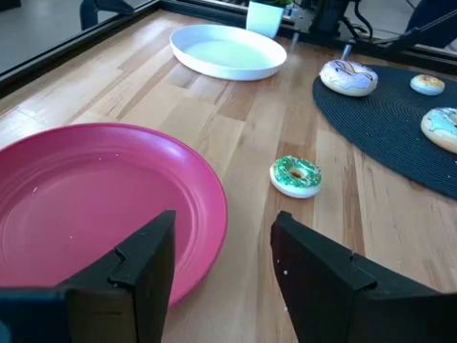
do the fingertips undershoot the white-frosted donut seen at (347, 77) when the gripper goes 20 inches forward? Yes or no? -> no
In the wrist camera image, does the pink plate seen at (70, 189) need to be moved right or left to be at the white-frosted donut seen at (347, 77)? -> right
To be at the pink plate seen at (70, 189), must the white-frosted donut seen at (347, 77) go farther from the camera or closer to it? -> closer
